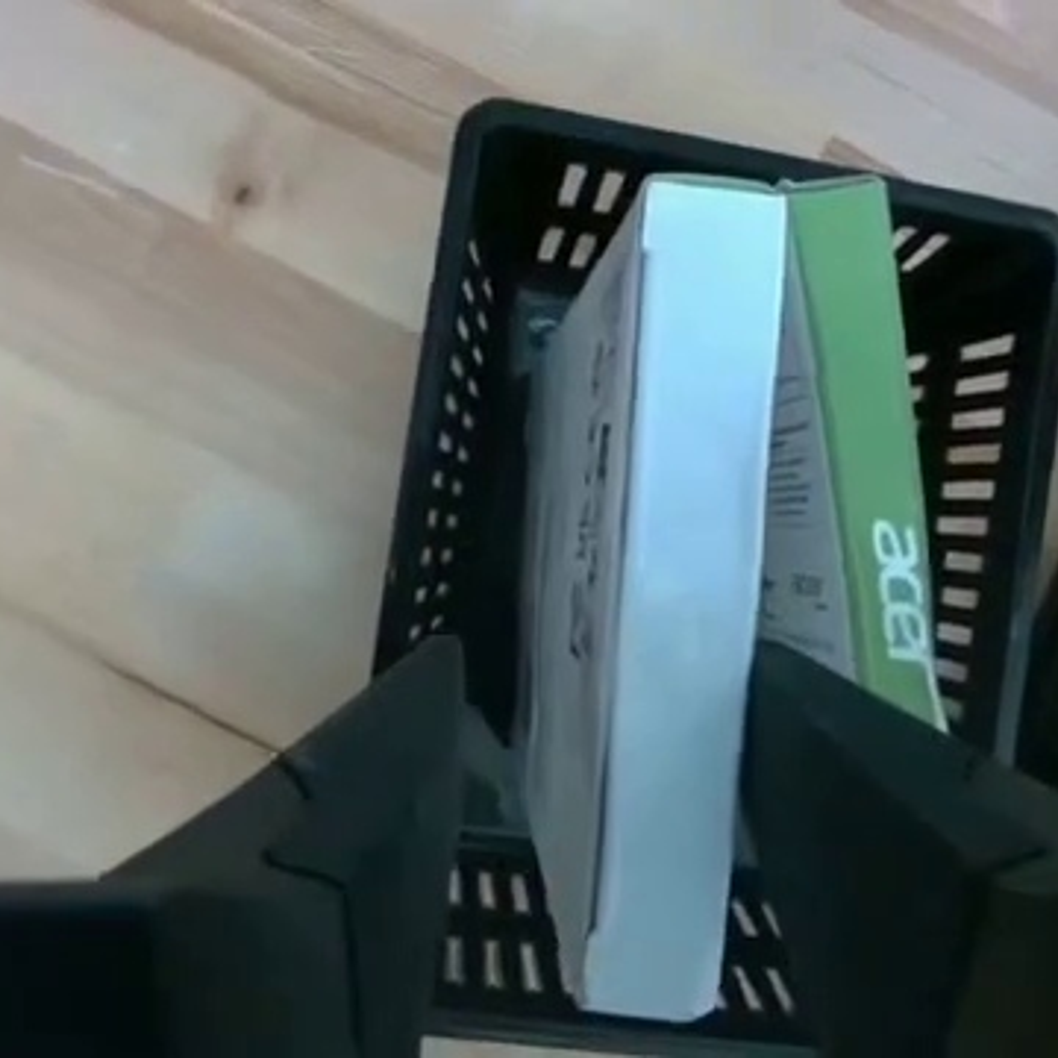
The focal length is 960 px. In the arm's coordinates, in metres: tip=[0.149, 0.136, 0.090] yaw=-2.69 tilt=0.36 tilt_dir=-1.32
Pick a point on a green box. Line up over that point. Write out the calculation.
Green box: pixel (859, 442)
Going straight down, the gripper lands at: (613, 688)
Offset right in the image ≈ 0.037 m
Offset up in the image ≈ 0.030 m
Image right, in the arm's axes = (cos(yaw), sin(yaw)) = (cos(-2.69), sin(-2.69)) = (-0.900, -0.436)
Image up, in the arm's axes = (-sin(yaw), cos(yaw)) = (0.436, -0.900)
Move = offset right × image right + offset up × image up = 0.037 × (-0.900, -0.436) + 0.030 × (0.436, -0.900) = (-0.020, -0.043) m
Target = tip + move = (0.149, 0.136) + (-0.020, -0.043) = (0.129, 0.093) m
Length of the move = √((-0.020)² + (-0.043)²) = 0.047 m
Lined up before moving (within 0.02 m)? 0.047 ≥ 0.02, so no
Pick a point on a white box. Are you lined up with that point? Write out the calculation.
White box: pixel (653, 559)
Going straight down, the gripper lands at: (613, 688)
Offset right in the image ≈ 0.002 m
Offset up in the image ≈ 0.015 m
Image right, in the arm's axes = (cos(yaw), sin(yaw)) = (cos(-2.69), sin(-2.69)) = (-0.900, -0.436)
Image up, in the arm's axes = (-sin(yaw), cos(yaw)) = (0.436, -0.900)
Move = offset right × image right + offset up × image up = 0.002 × (-0.900, -0.436) + 0.015 × (0.436, -0.900) = (0.005, -0.014) m
Target = tip + move = (0.149, 0.136) + (0.005, -0.014) = (0.154, 0.122) m
Length of the move = √(0.005² + (-0.014)²) = 0.015 m
Lined up (within 0.02 m)? 0.015 < 0.02, so yes
